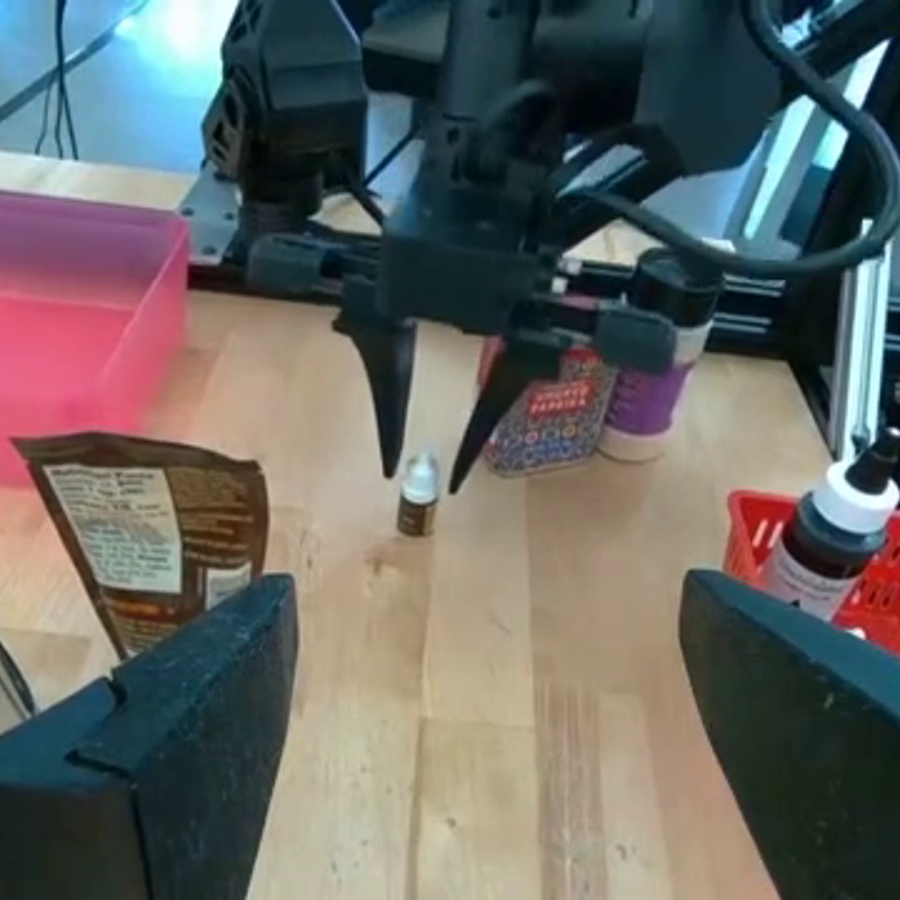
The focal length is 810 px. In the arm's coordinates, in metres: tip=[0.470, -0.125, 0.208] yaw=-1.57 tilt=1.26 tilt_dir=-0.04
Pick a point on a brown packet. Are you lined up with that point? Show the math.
Brown packet: pixel (146, 536)
Where the gripper would land, going straight down: below the picture
Error right in the picture ≈ -0.091 m
Error up in the picture ≈ 0.139 m
Picture right, in the arm's axes = (cos(yaw), sin(yaw)) = (cos(-1.57), sin(-1.57)) = (0.001, -1.000)
Picture up, in the arm's axes = (-sin(yaw), cos(yaw)) = (1.000, 0.001)
Move = error right × picture right + error up × picture up = -0.091 × (0.001, -1.000) + 0.139 × (1.000, 0.001) = (0.139, 0.091) m
Target = tip + move = (0.470, -0.125) + (0.139, 0.091) = (0.609, -0.034) m
Length of the move = √(0.139² + 0.091²) = 0.166 m
Lined up (within 0.02 m)? 0.166 ≥ 0.02, so no
